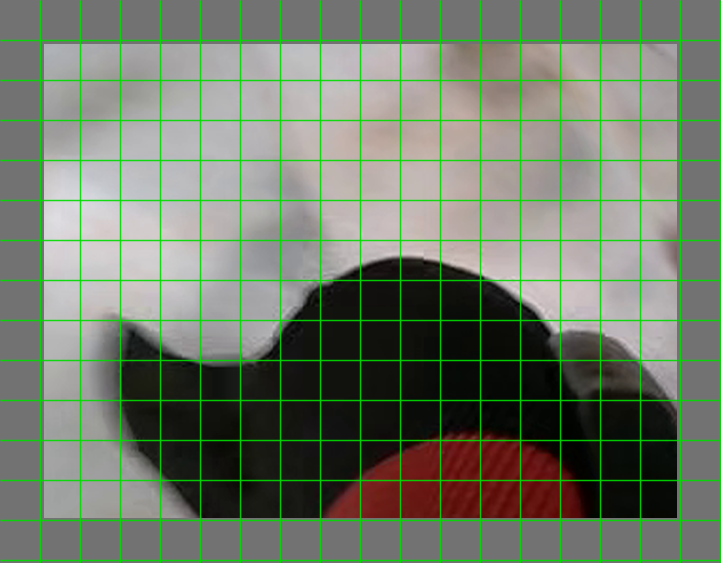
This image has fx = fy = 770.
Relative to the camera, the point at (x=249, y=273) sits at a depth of 68.1 cm.
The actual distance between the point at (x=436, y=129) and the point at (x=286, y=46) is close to 15.8 cm.
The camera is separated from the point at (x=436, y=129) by 73.3 cm.
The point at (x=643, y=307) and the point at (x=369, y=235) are 27.6 cm apart.
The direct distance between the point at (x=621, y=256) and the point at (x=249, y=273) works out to 35.7 cm.
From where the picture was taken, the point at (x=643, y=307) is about 72.6 cm away.
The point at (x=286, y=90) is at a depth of 72.9 cm.
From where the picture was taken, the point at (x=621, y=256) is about 73.6 cm away.
